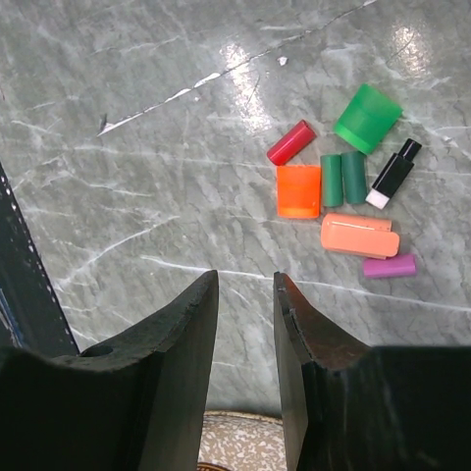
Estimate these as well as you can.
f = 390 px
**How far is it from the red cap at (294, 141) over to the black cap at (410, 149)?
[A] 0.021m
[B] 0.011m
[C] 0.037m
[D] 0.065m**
[D]

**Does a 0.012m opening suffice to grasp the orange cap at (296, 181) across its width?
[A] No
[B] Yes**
[A]

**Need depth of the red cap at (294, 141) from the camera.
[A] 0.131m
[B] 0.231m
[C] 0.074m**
[B]

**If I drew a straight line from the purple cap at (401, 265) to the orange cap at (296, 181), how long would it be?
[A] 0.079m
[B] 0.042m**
[A]

